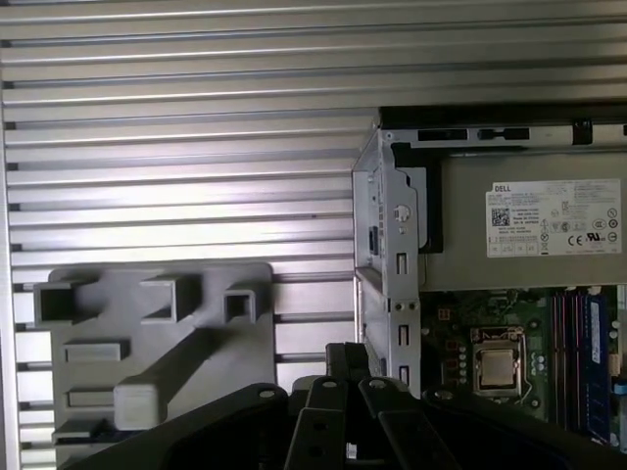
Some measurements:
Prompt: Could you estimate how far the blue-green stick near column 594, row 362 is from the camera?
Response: 345 millimetres.

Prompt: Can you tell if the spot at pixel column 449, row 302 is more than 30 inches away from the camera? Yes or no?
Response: No

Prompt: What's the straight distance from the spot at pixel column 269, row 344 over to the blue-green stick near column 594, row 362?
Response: roughly 297 millimetres

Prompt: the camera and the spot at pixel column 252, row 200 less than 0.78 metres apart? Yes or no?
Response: Yes

